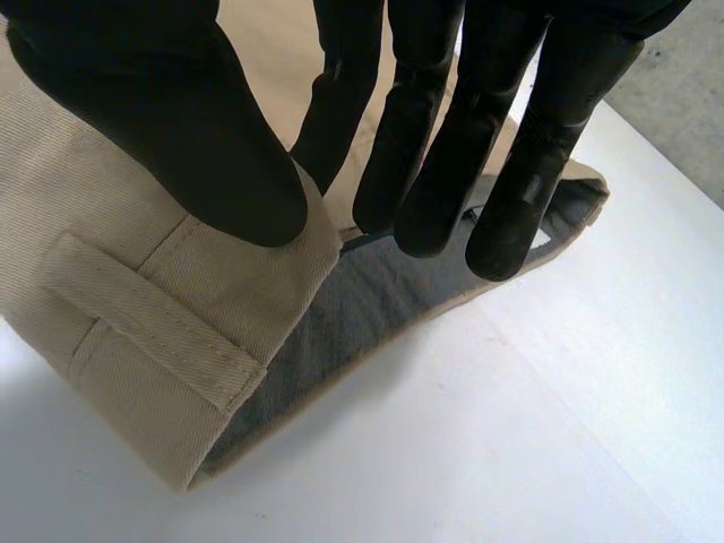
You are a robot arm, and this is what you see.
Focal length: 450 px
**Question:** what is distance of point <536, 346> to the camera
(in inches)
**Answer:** ~9.1 in.

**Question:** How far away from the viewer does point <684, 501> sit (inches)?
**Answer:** ~8.7 in.

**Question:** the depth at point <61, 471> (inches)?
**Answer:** ~4.5 in.

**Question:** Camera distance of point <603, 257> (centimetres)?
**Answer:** ~32.5 cm.

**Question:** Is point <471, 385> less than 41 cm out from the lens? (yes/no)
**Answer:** Yes.

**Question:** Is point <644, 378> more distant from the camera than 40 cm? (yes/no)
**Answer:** No.

